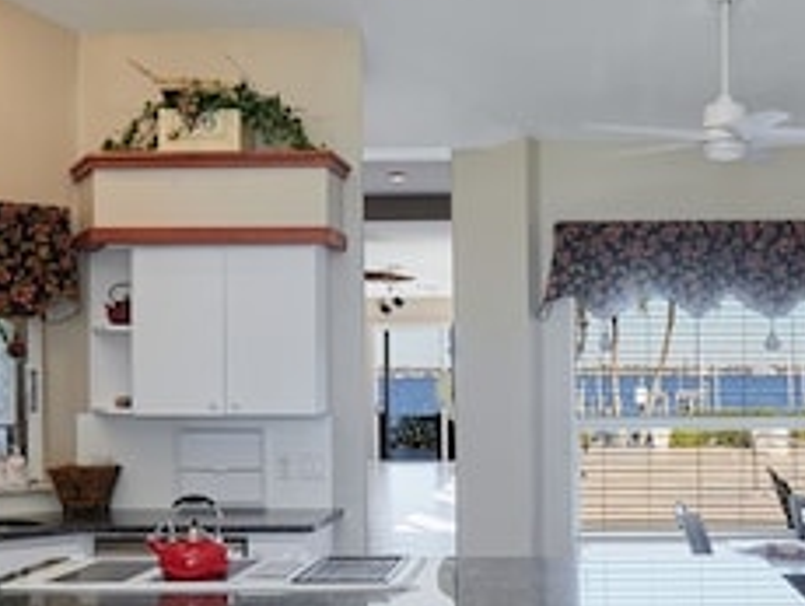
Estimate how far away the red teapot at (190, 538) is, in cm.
306.6
